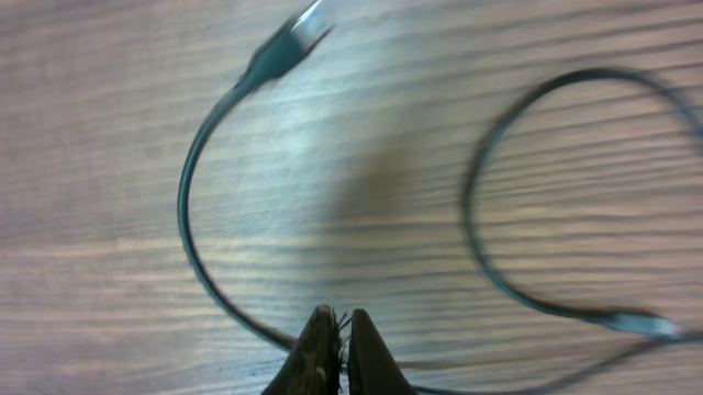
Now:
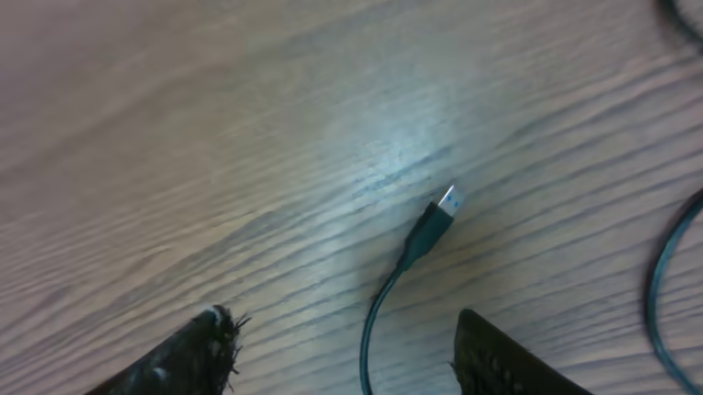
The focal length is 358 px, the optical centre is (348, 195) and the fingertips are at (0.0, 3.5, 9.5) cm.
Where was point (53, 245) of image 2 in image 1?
out of view
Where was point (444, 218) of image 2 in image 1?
[297, 45]
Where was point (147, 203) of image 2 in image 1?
out of view
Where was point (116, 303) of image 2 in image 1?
out of view
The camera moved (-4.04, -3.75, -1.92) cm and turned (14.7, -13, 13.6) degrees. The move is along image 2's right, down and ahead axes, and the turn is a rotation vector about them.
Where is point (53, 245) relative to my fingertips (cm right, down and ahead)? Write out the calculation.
Match in image 1: out of view, so can't triangulate
Depth ≈ 24.0 cm
Right of the camera ≈ -20.1 cm
Down from the camera ≈ 3.4 cm
Offset = (right, down, depth) - fingertips = (-20.1, 3.4, 24.0) - (0.0, 3.5, 9.5) = (-20.1, -0.1, 14.5) cm
Between the fingers? no
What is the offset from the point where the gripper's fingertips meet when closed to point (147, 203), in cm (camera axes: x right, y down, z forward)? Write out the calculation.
Match in image 1: out of view, so can't triangulate
Depth ≈ 22.6 cm
Right of the camera = (x - centre x) · depth / focal length = (147 - 348) · 22.6 / 358 = -12.7 cm
Down from the camera = (y - centre y) · depth / focal length = (203 - 195) · 22.6 / 358 = 0.5 cm
Offset = (right, down, depth) - fingertips = (-12.7, 0.5, 22.6) - (0.0, 3.5, 9.5) = (-12.7, -3.0, 13.1) cm
Between the fingers? no
